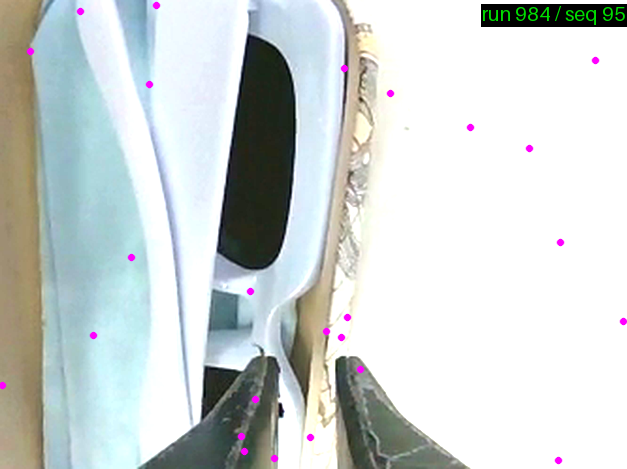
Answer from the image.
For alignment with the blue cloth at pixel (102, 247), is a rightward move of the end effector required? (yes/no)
No
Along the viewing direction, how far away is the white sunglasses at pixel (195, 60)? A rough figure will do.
Approx. 5in
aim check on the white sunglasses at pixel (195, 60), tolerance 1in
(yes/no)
No
